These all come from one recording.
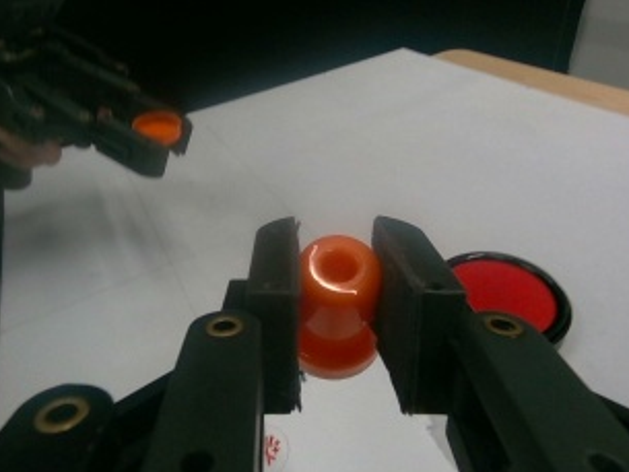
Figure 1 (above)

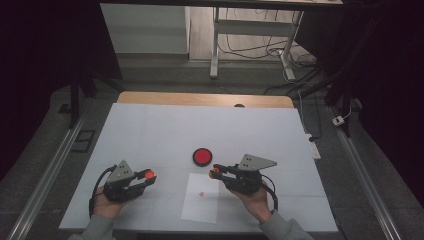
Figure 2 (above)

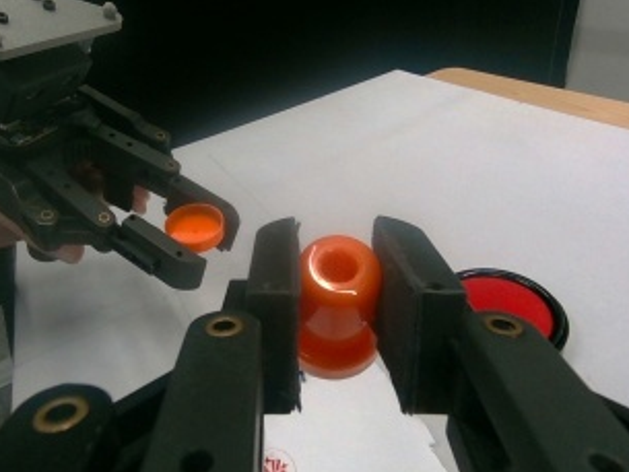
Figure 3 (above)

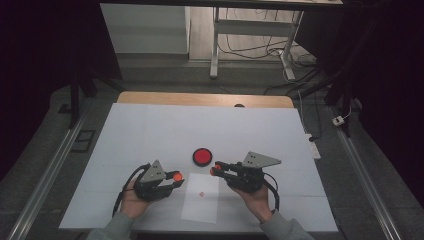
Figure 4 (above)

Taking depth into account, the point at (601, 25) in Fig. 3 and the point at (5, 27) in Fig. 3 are 1768 mm apart.
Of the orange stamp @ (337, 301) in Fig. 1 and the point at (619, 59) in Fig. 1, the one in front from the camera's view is the orange stamp @ (337, 301) in Fig. 1.
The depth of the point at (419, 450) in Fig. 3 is 195 mm.
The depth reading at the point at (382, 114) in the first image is 443 mm.
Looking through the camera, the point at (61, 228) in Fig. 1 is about 341 mm away.
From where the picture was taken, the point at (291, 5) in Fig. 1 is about 741 mm away.
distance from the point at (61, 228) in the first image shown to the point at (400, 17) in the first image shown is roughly 791 mm
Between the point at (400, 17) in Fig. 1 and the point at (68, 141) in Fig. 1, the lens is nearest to the point at (68, 141) in Fig. 1.
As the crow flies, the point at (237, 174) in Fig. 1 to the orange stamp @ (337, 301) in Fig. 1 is 313 mm.
